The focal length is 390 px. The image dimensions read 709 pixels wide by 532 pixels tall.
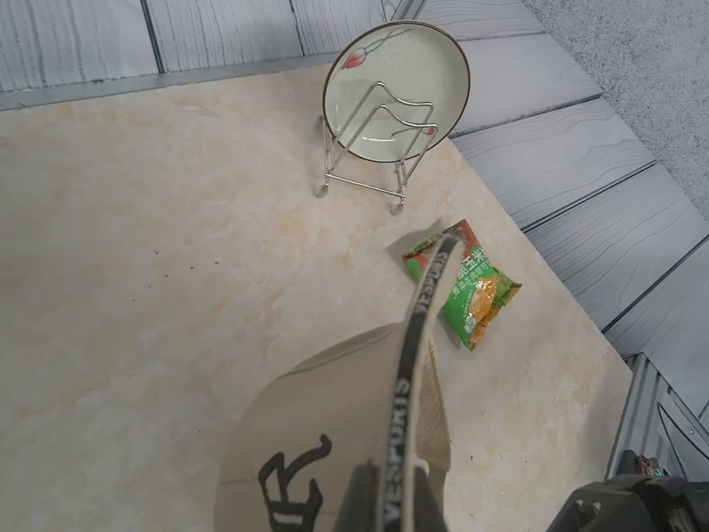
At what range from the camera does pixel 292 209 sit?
461 millimetres

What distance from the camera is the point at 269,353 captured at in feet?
1.23

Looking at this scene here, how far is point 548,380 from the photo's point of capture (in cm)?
53.7

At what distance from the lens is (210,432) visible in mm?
327

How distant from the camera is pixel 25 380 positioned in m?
0.29

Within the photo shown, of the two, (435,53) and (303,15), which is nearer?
(435,53)

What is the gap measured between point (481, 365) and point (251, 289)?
11.75 inches

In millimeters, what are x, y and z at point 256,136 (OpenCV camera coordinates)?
(-119, -149, 485)

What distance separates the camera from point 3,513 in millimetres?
259

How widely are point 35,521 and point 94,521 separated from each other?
3.2cm

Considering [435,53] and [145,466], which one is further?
[435,53]

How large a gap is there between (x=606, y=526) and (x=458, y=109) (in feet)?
1.34

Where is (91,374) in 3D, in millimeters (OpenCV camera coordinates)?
(-198, 76, 309)

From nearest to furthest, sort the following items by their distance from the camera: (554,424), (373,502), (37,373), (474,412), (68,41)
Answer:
(373,502), (37,373), (68,41), (474,412), (554,424)

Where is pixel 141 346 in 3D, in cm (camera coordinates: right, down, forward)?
(-17.3, 6.1, 33.1)

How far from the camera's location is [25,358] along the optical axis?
296mm

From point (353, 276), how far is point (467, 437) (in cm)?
21.3

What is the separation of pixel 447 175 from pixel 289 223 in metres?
0.32

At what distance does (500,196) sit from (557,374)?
0.31 m

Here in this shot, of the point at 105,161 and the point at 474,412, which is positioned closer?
the point at 105,161

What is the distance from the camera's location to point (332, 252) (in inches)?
18.20

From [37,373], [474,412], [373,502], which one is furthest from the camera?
[474,412]

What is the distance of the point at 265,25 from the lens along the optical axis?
49.9 cm
